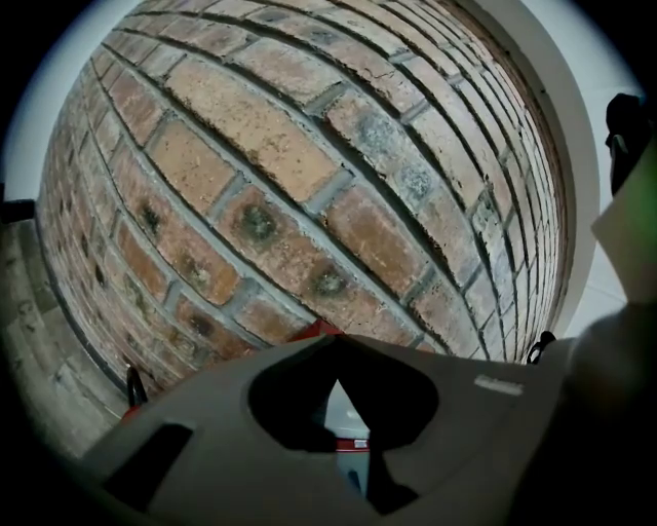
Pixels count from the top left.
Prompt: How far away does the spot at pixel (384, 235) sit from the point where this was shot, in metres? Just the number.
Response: 0.125

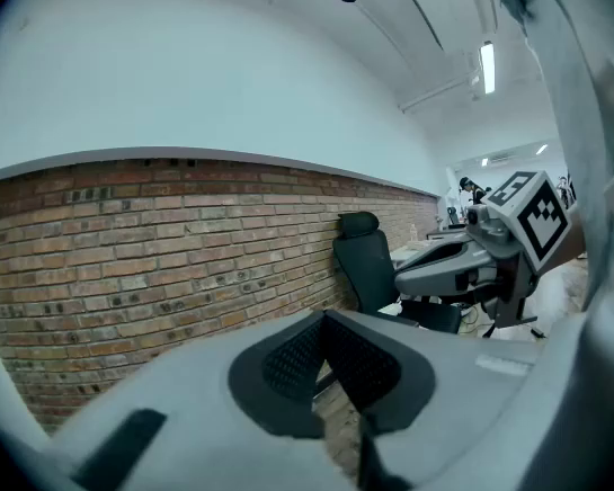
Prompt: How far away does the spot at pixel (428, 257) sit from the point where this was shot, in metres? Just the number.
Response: 0.186

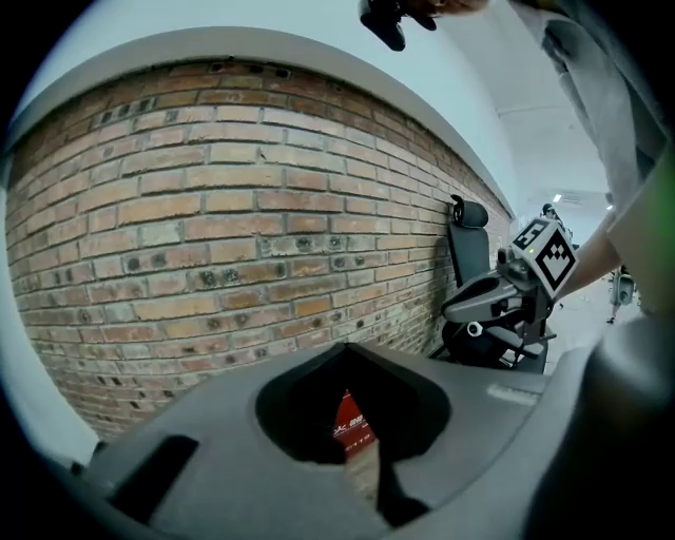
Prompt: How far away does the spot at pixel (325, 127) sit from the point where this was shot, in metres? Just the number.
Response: 0.368

